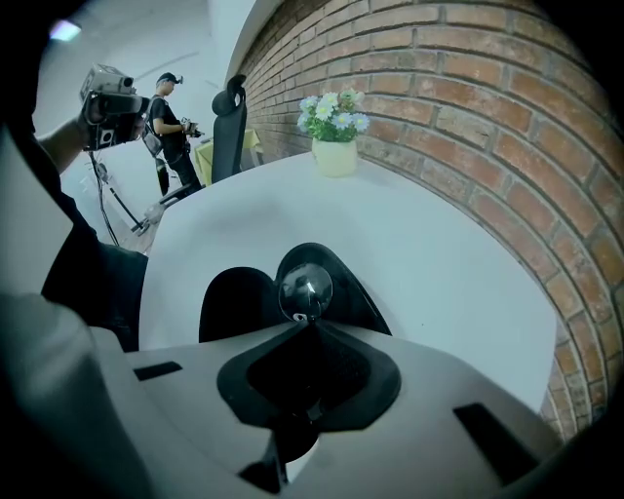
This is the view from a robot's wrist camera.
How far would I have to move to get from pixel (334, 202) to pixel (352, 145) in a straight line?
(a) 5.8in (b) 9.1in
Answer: a
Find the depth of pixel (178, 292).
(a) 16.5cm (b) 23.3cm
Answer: a
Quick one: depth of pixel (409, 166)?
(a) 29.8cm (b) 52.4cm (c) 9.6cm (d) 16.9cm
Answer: a
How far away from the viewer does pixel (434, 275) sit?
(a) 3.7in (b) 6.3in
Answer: b
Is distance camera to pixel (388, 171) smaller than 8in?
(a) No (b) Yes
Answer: a
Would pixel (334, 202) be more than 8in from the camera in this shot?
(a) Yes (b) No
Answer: a
